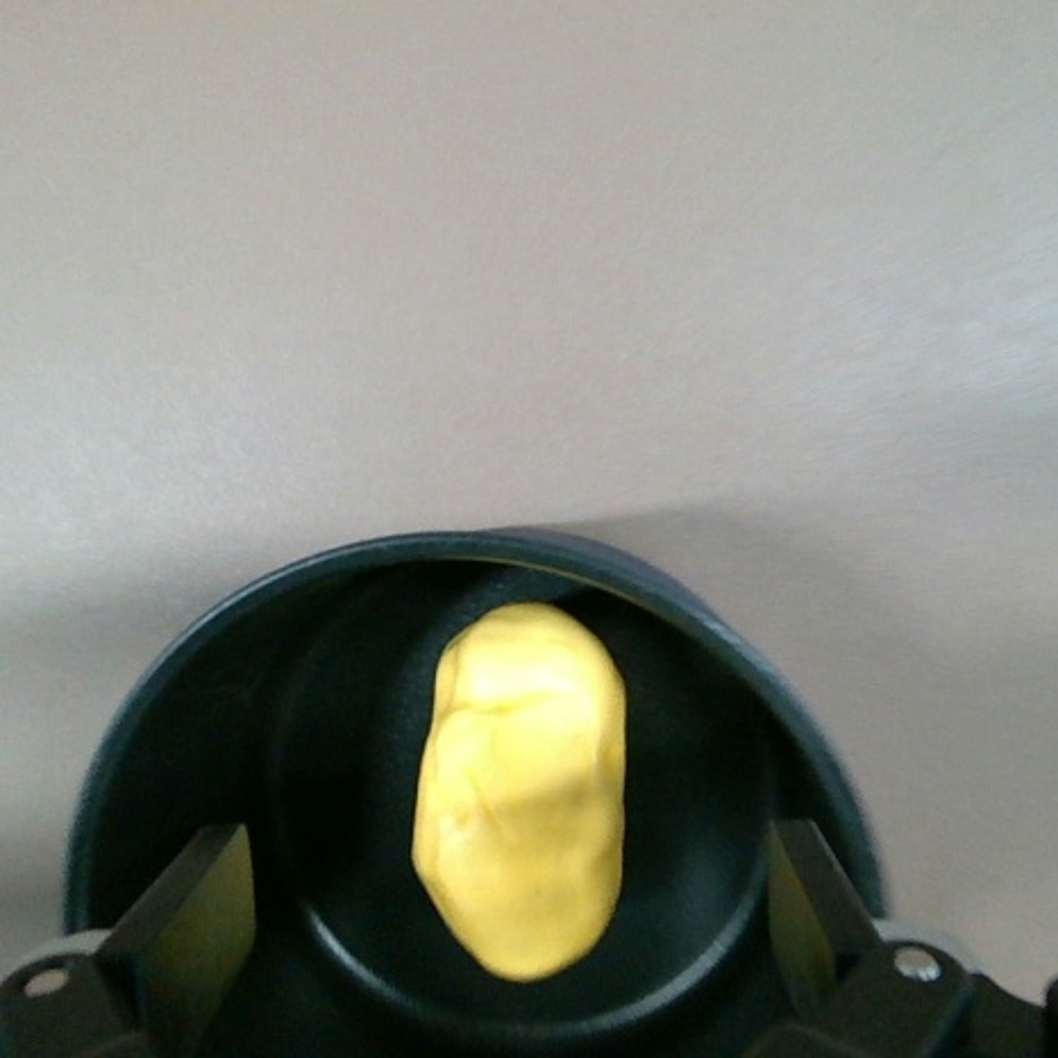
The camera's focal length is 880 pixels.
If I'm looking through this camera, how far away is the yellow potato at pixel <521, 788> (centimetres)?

20.5 cm

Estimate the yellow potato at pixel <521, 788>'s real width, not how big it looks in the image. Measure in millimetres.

49 mm

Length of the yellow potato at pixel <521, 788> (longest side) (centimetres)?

9.1 cm

